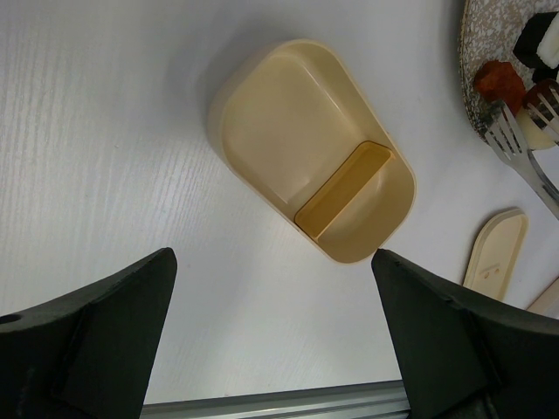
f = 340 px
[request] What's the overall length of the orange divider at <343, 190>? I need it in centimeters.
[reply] Approx. 9.7cm
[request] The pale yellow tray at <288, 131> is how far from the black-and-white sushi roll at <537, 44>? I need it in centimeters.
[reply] Approx. 24.7cm
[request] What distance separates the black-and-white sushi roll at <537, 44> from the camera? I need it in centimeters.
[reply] Approx. 30.6cm
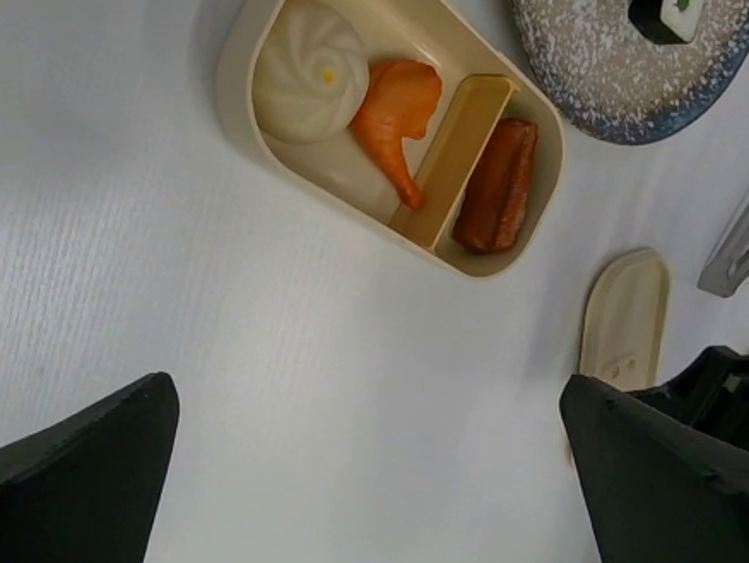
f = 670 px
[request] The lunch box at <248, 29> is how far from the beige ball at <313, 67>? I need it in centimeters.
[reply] Approx. 2.9cm
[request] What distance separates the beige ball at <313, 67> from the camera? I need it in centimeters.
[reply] Approx. 26.8cm
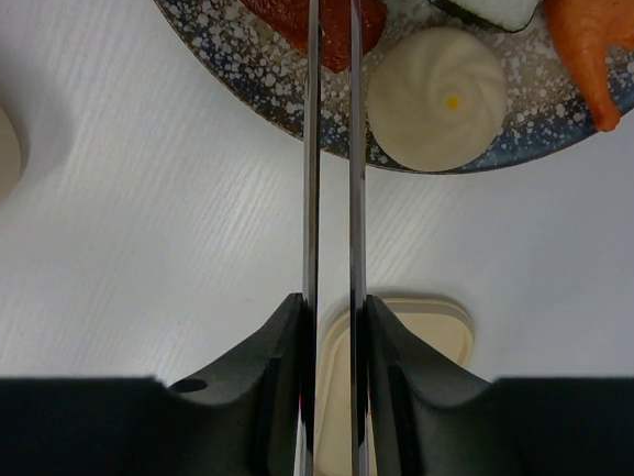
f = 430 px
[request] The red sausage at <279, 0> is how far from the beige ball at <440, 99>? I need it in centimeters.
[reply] Approx. 7.2cm
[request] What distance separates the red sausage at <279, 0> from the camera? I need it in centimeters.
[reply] Approx. 16.2cm
